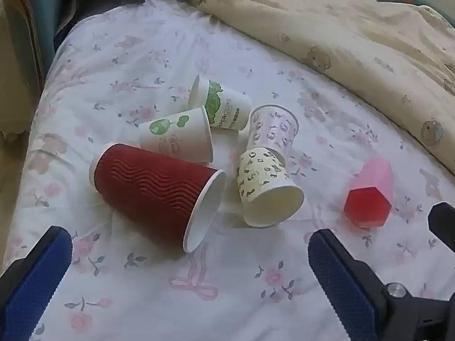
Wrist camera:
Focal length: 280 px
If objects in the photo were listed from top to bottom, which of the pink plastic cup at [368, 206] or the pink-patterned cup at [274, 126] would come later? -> the pink plastic cup
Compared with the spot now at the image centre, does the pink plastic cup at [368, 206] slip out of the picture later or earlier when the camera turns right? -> later
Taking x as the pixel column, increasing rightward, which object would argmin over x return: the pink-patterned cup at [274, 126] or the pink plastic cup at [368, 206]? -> the pink-patterned cup
